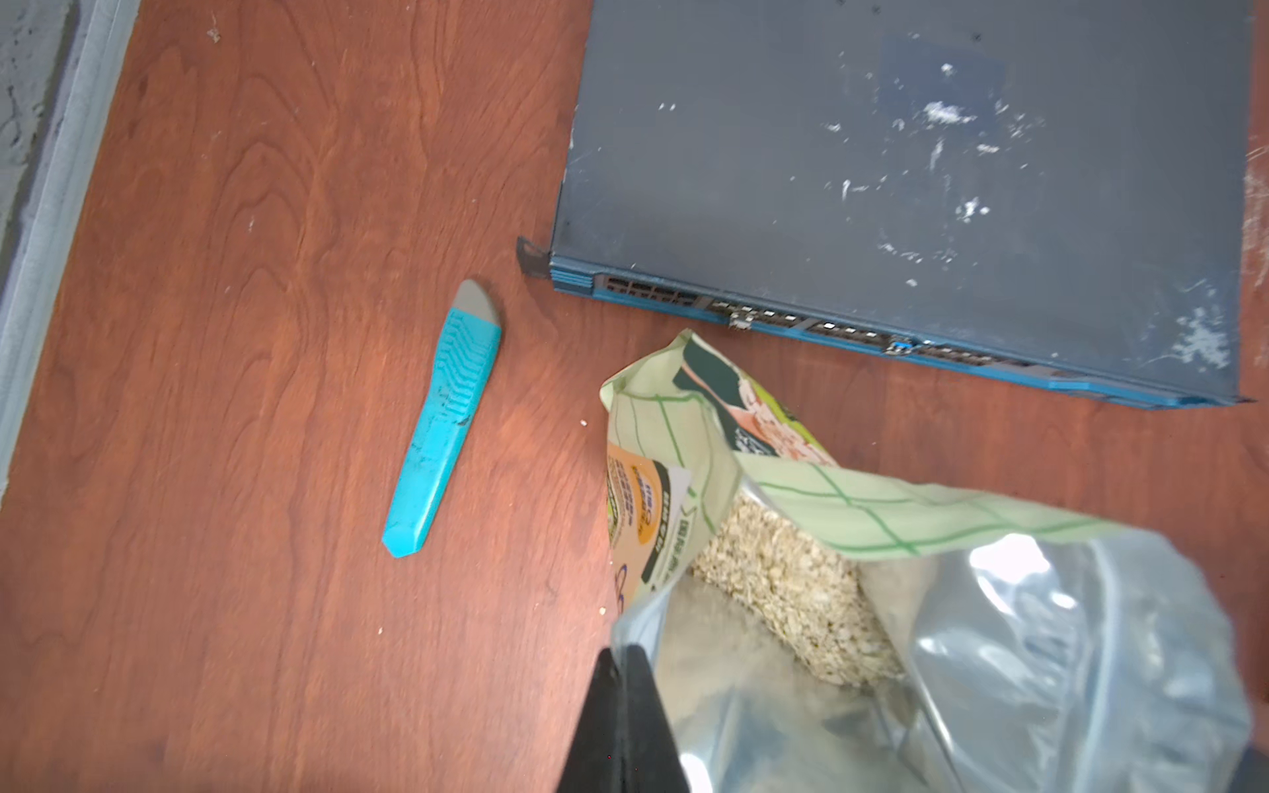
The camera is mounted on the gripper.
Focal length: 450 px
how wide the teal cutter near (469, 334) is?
From the image, the width of the teal cutter near (469, 334) is estimated at 0.028 m.

